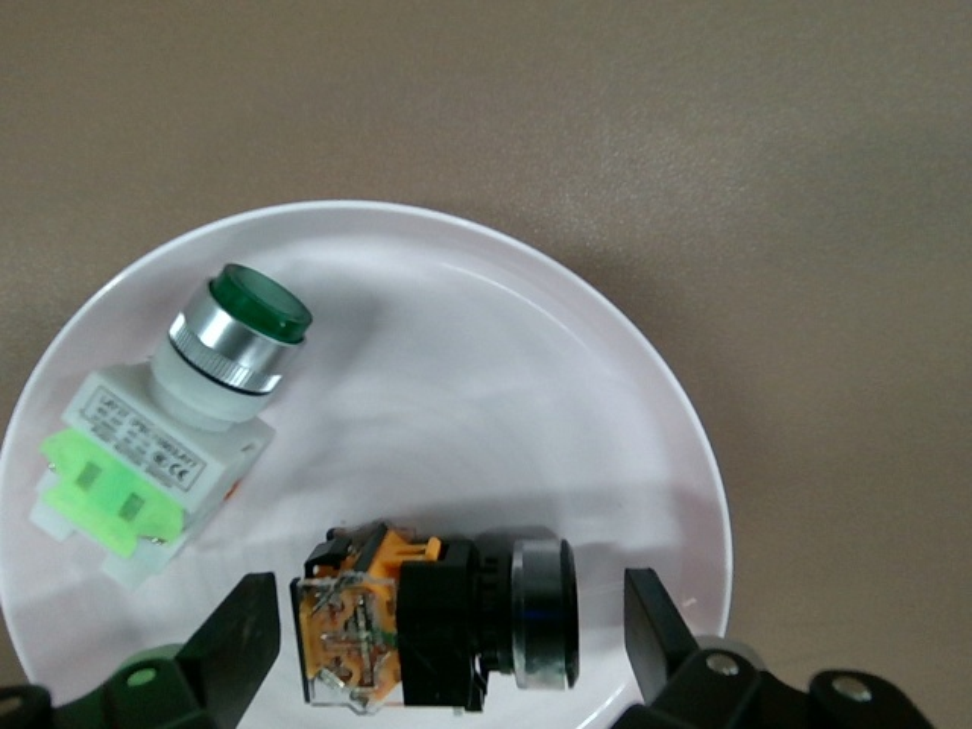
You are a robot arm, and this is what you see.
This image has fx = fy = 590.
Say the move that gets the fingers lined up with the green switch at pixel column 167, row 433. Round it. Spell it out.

Left: six centimetres, up: five centimetres

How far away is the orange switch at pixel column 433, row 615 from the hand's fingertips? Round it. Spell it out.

Three centimetres

